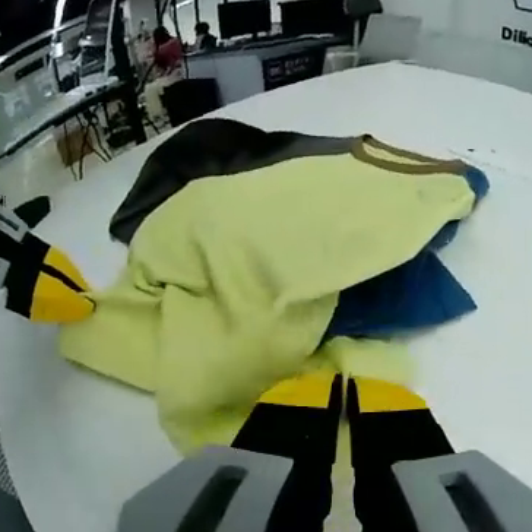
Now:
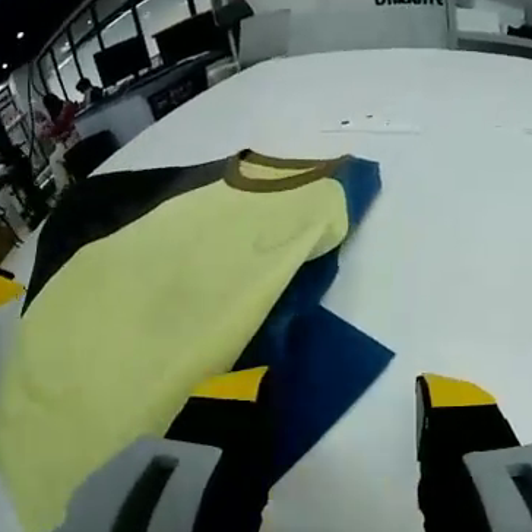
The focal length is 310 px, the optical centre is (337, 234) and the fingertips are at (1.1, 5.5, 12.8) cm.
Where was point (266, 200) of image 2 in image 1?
[389, 179]
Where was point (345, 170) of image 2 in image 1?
[462, 171]
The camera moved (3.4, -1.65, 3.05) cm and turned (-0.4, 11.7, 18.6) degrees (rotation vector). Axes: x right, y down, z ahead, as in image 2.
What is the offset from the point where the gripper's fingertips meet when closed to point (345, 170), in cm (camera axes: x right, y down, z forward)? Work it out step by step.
Same point in image 1: (462, 171)
Lens distortion: too large to triangulate
Depth: about 26.3 cm
Right of the camera: about 0.7 cm
Down from the camera: about -5.6 cm
From the fingertips = (right, down, depth) - fingertips = (0.7, -5.6, 26.3) - (1.1, 5.5, 12.8) = (-0.4, -11.1, 13.5) cm
Between the fingers? no
